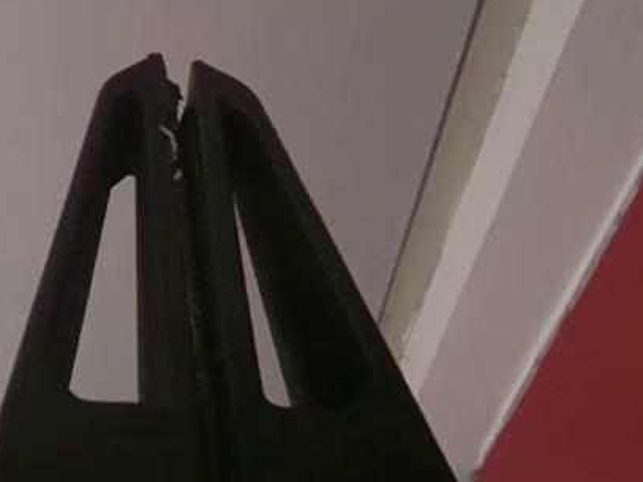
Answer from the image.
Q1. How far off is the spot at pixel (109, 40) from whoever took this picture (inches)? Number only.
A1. 22.7

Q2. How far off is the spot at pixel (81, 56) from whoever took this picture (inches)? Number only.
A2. 22.9

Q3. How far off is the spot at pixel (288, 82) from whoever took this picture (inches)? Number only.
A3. 25.2

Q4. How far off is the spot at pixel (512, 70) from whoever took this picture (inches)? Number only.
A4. 26.4

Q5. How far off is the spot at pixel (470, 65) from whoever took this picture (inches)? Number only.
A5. 26.5

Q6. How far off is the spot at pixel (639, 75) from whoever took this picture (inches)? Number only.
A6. 25.7

